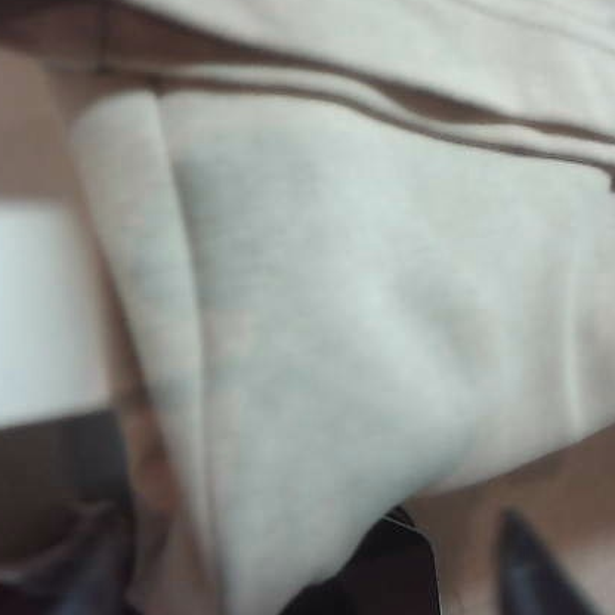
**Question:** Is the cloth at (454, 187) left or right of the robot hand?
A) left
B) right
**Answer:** B

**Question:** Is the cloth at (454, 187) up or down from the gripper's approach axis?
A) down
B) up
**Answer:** B

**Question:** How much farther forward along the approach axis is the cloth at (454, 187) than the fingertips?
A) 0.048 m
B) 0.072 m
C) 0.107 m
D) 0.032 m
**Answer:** A

